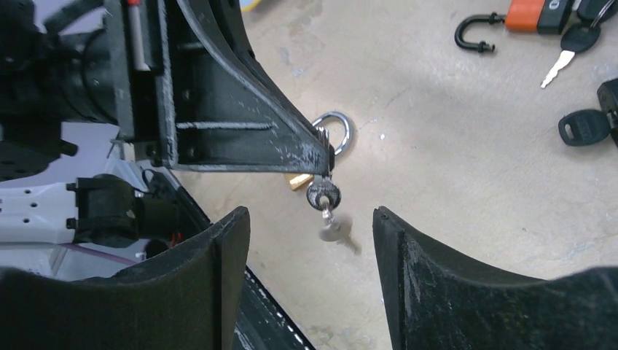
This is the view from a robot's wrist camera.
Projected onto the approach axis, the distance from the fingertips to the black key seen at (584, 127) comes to 8.9 cm.
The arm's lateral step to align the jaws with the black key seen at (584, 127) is 19.6 cm to the right.
